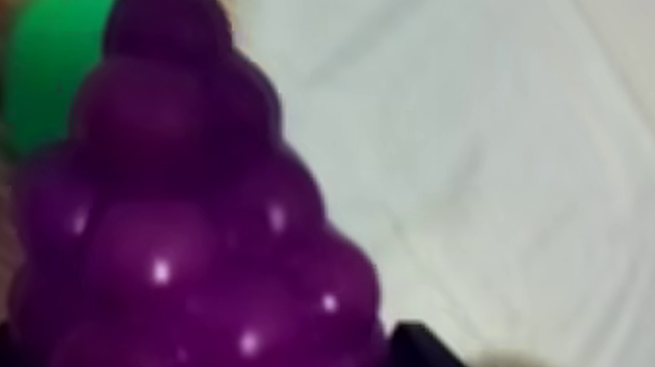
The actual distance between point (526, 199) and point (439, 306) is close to 0.09 m.
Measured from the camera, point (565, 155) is 0.44 m away.
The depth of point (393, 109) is 0.39 m.
